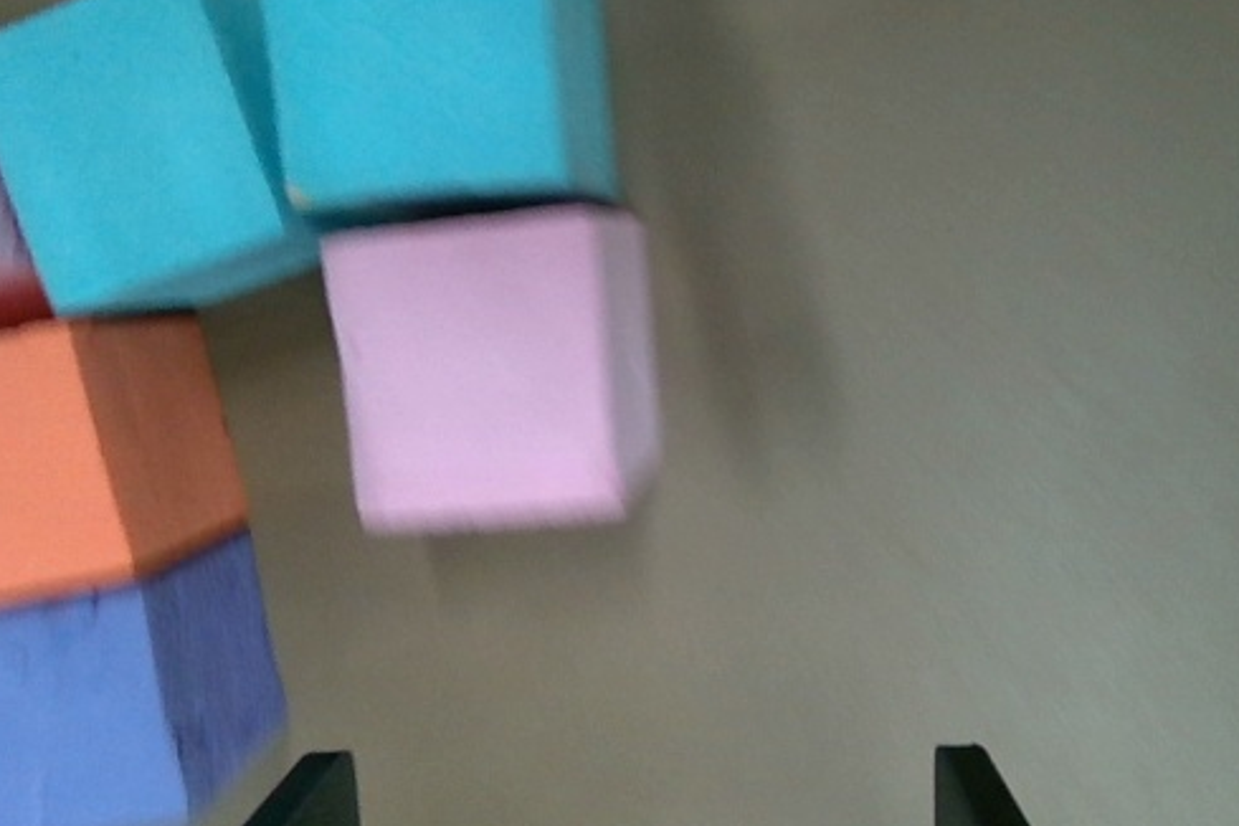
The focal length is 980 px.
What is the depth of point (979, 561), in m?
0.265
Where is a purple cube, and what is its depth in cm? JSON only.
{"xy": [74, 718], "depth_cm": 23.0}
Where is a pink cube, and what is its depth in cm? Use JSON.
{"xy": [492, 366], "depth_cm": 20.9}
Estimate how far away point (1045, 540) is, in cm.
26.2
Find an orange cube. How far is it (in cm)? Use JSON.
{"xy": [46, 459], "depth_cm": 22.0}
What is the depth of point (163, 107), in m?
0.207
